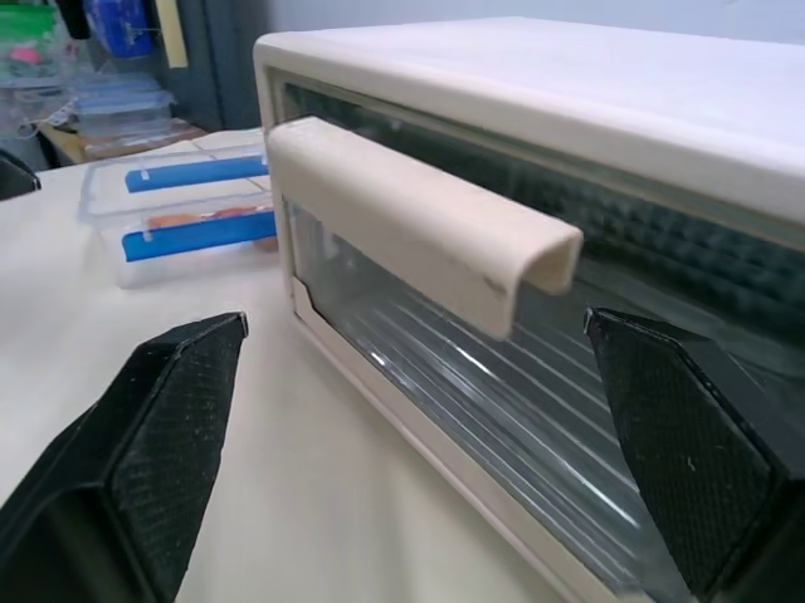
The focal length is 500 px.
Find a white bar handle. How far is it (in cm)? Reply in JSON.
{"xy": [421, 220], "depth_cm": 13.1}
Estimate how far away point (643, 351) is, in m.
0.080
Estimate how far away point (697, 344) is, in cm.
7.2
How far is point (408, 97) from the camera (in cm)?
17.9
